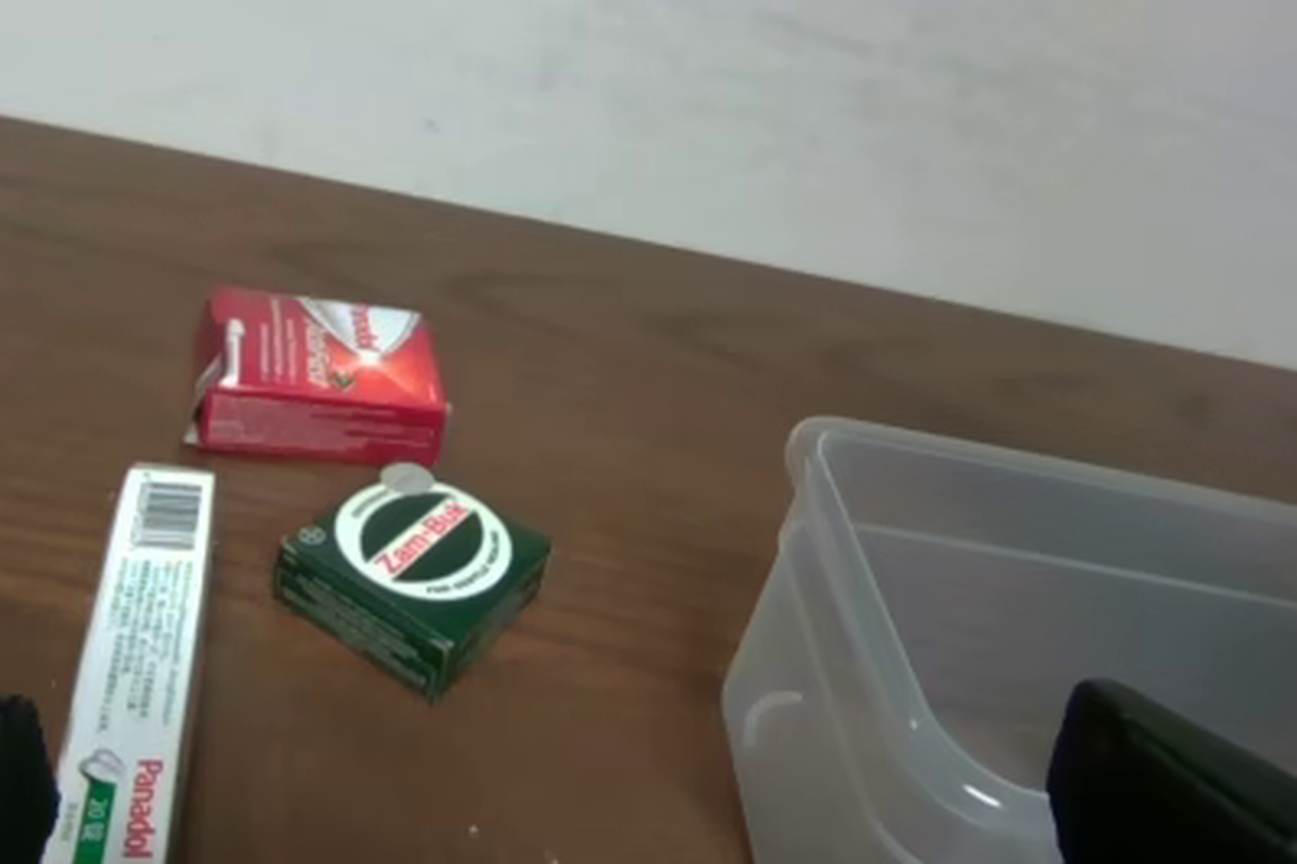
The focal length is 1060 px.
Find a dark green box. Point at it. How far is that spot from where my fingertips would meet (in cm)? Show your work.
Where the fingertips would meet: pixel (516, 744), depth ≈ 9.5 cm
Dark green box: pixel (412, 572), depth ≈ 31.9 cm
Forward = object depth - fingertip depth = 31.9 - 9.5 = 22.4 cm
Right of the fingertips ≈ -3.4 cm
Down from the fingertips ≈ 2.7 cm
Distance = sqrt(forward^2 + right^2 + down^2) = sqrt(22.4^2 + (-3.4)^2 + 2.7^2) = 22.8 cm
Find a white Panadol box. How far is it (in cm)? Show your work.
Location: (131, 705)
Edge pixels: (72, 702), (184, 722)
Apparent size = sqrt((184 - 72)^2 + (722 - 702)^2) = 114 px
Actual size ≈ 2.4 cm
Distance from the camera = focal length * actual size / apparent size = 1060 * 2.4 / 114 = 22.3 cm
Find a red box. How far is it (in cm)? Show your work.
Location: (317, 370)
Edge pixels: (201, 366), (441, 387)
Apparent size = sqrt((441 - 201)^2 + (387 - 366)^2) = 241 px
Actual size ≈ 8.7 cm
Distance from the camera = focal length * actual size / apparent size = 1060 * 8.7 / 241 = 38.3 cm
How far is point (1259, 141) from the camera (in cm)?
62.1
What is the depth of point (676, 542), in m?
0.41
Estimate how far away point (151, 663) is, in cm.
23.7
